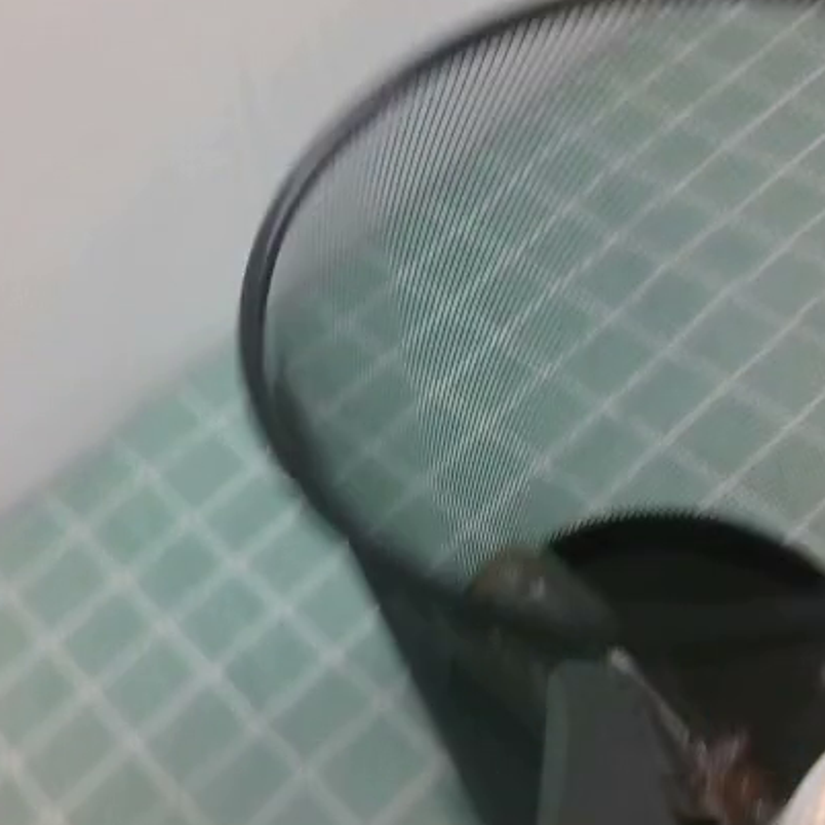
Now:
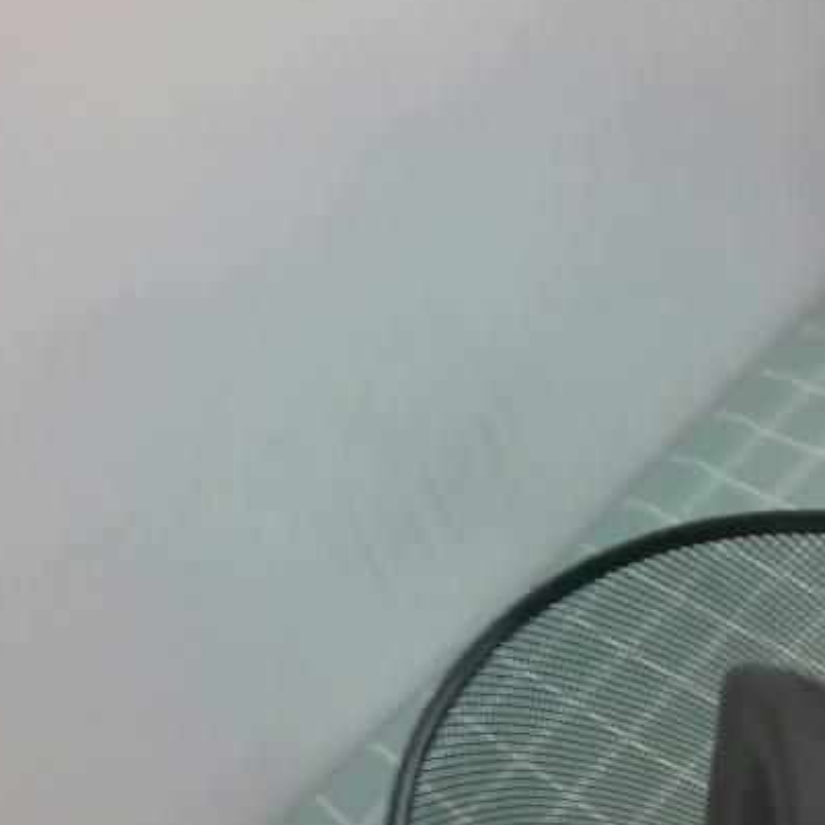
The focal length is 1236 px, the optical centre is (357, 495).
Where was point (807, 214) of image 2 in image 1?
out of view
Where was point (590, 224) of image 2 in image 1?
out of view
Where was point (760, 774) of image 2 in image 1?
on the gripper
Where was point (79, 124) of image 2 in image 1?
out of view
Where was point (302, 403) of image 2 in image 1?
out of view
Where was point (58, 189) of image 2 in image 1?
out of view
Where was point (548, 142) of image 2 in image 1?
out of view
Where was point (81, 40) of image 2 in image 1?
out of view
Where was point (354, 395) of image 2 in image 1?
out of view
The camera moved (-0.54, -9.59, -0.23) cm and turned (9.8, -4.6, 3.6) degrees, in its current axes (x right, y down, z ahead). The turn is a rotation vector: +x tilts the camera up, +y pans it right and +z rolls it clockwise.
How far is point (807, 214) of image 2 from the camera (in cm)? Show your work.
In image 1: out of view, so can't triangulate
Depth by eye ≈ 78.0 cm
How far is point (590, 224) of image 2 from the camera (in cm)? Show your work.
In image 1: out of view, so can't triangulate
Depth by eye ≈ 65.5 cm
